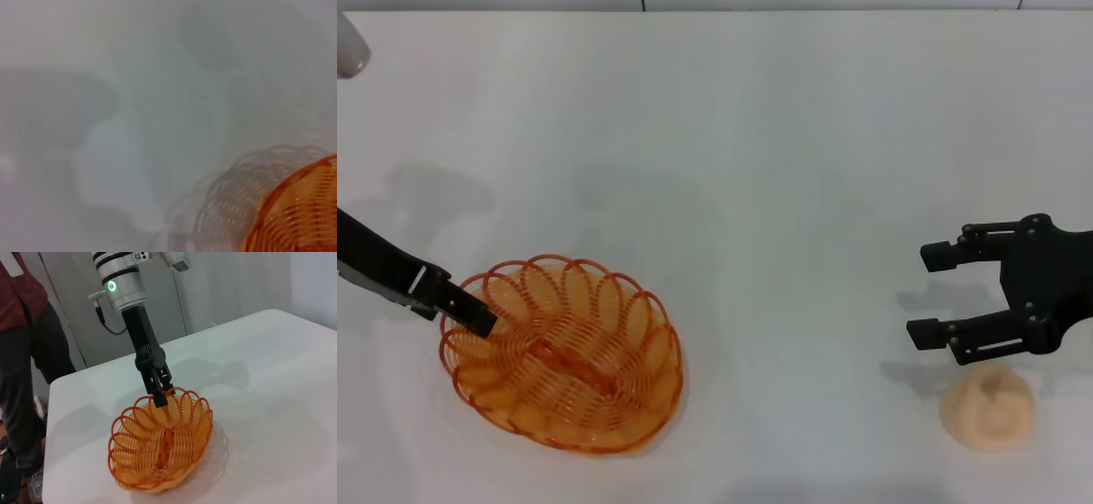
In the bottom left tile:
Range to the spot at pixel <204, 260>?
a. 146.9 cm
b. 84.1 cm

a

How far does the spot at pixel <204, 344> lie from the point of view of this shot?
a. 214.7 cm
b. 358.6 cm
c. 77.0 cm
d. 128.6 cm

c

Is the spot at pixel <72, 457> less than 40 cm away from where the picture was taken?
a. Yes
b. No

b

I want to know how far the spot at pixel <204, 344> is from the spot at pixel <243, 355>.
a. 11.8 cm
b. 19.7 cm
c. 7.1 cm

a

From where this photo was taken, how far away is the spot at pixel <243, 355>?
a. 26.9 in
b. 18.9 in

a

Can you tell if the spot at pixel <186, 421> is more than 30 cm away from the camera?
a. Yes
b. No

a

